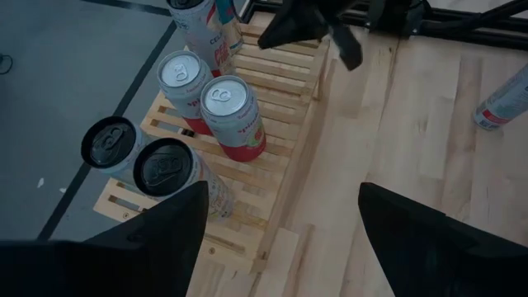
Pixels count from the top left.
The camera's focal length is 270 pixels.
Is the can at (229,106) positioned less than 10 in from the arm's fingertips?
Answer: Yes
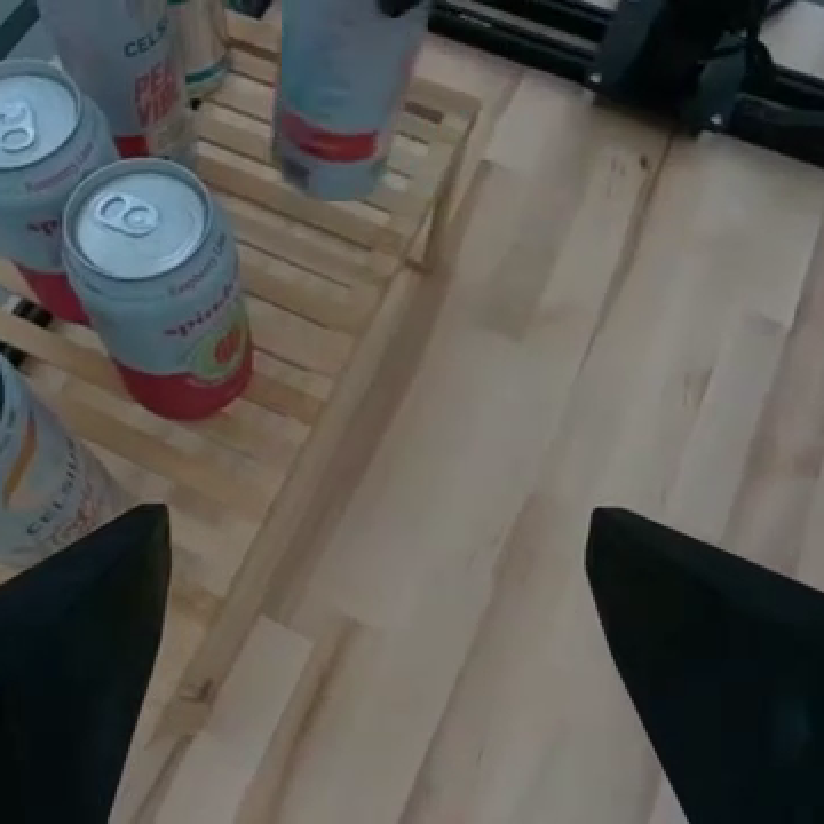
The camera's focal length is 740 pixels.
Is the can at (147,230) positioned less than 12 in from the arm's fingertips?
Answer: Yes
